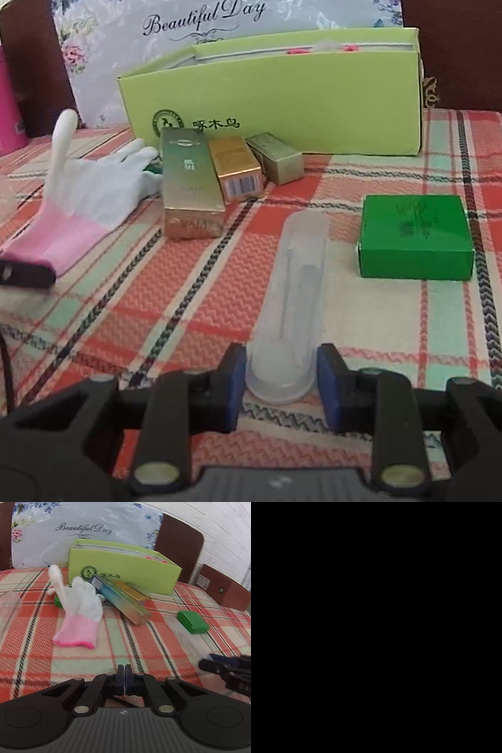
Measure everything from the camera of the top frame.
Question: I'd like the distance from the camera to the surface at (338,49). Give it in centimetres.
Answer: 42.5 centimetres

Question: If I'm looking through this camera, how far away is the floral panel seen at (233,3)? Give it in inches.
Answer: 17.3 inches

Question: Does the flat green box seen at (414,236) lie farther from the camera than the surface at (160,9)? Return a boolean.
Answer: false

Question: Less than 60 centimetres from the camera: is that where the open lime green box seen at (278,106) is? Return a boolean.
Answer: true

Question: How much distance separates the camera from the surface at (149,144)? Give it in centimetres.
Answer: 40.7 centimetres

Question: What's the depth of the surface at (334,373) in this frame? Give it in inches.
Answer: 4.1 inches

